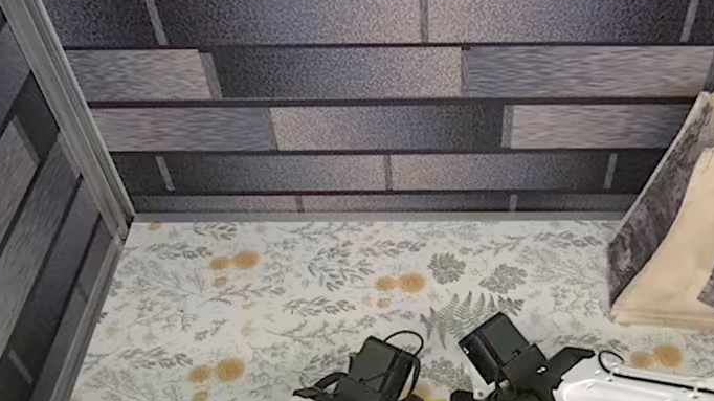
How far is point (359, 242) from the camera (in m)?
1.203
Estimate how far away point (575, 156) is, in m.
1.197
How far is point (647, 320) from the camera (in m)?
1.097
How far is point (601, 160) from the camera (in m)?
1.200
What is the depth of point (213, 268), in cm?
117.6
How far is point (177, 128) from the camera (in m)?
1.141
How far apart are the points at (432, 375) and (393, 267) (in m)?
0.210
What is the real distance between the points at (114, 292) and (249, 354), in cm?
24.7
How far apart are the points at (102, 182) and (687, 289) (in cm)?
89.7
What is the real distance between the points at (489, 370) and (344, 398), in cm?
15.7
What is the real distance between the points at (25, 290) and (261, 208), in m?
0.386
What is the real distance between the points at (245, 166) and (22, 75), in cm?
32.5
